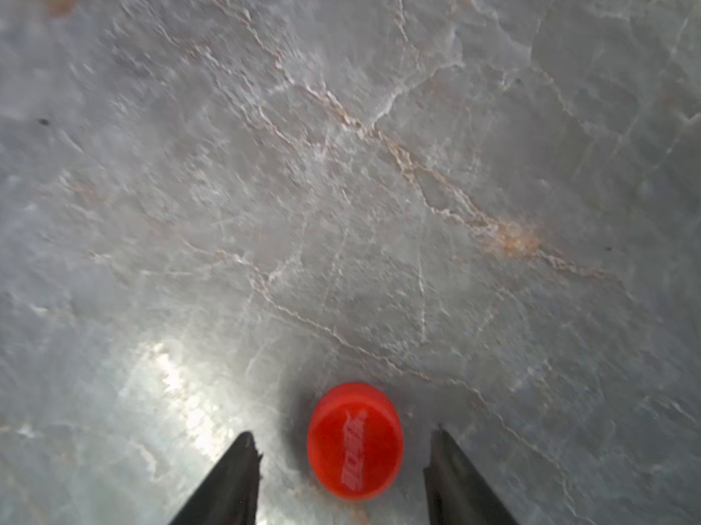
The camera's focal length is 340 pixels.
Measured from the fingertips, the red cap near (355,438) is 5 millimetres away.
